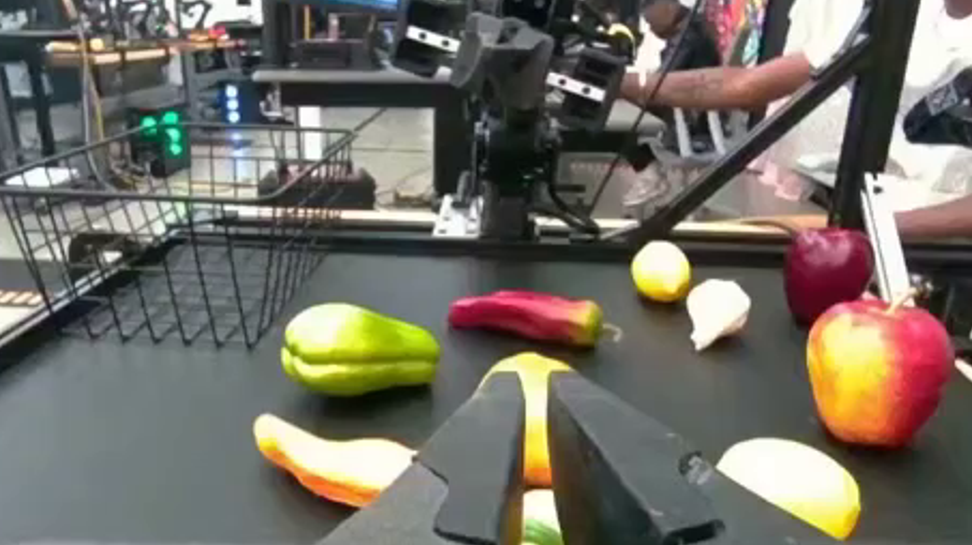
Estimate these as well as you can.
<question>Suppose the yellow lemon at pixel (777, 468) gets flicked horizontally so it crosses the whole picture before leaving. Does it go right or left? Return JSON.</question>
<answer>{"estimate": "left"}</answer>
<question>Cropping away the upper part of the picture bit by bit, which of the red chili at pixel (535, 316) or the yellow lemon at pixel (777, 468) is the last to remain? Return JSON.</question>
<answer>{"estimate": "the yellow lemon"}</answer>
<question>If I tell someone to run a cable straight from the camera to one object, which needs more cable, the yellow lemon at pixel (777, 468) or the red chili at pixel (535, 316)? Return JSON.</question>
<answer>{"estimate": "the red chili"}</answer>
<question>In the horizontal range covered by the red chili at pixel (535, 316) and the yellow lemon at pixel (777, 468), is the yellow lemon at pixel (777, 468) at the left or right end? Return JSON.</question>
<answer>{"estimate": "right"}</answer>
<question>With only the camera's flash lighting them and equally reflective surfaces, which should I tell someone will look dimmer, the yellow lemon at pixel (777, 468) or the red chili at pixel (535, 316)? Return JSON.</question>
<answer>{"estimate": "the red chili"}</answer>
